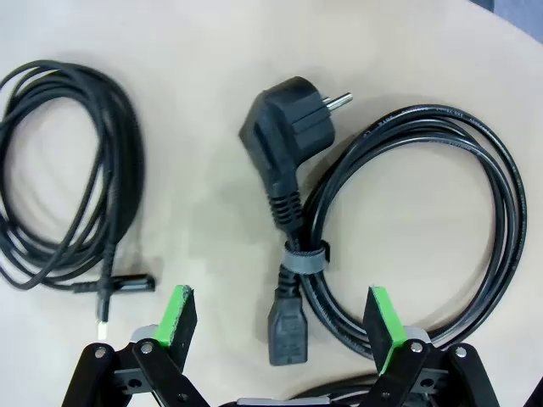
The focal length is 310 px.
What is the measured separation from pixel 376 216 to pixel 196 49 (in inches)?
5.23

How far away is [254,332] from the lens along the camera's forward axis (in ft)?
0.587

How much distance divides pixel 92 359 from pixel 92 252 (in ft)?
0.302

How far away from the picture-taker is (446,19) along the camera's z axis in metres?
0.137

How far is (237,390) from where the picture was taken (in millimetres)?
190

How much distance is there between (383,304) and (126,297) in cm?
15.1

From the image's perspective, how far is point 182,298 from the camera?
0.121 meters

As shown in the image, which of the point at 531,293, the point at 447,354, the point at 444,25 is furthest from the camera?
the point at 531,293

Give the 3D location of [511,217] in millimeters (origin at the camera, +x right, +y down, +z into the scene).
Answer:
(155, 5, 157)

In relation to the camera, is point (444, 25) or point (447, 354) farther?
point (444, 25)

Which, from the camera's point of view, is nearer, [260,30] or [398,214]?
[260,30]

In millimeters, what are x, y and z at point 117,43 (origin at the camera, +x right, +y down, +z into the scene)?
(-89, -95, 142)

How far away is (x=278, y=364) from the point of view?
0.165 metres

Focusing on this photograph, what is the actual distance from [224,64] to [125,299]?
0.153 meters

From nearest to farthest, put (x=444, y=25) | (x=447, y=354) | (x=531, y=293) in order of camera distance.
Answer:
(x=447, y=354) → (x=444, y=25) → (x=531, y=293)

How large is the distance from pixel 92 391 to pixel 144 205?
0.110 m

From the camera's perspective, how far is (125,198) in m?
0.154

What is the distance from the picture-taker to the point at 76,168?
157 mm

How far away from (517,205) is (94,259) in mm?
277

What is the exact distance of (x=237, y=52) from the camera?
0.144m

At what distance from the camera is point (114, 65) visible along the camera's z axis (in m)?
0.145

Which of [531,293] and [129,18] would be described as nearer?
[129,18]

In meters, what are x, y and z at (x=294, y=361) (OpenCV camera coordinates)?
(0.013, 0.089, 0.165)
